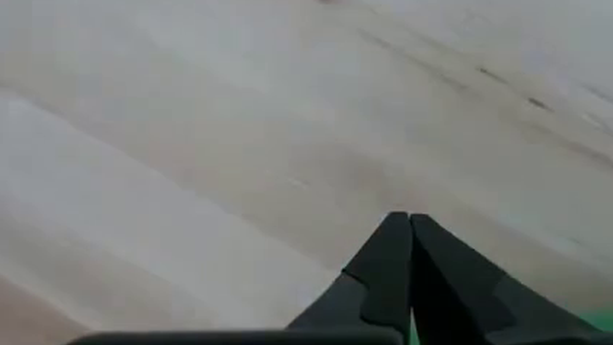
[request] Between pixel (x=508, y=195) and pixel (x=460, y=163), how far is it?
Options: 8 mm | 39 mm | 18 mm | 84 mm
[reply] 18 mm
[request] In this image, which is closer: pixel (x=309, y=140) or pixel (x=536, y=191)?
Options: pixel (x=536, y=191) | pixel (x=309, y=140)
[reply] pixel (x=536, y=191)
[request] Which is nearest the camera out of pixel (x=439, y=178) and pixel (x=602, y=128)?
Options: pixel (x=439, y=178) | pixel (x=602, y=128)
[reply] pixel (x=602, y=128)
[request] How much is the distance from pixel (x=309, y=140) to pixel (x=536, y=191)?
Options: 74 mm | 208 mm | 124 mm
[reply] 74 mm
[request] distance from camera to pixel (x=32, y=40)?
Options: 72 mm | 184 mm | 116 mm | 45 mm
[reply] 184 mm
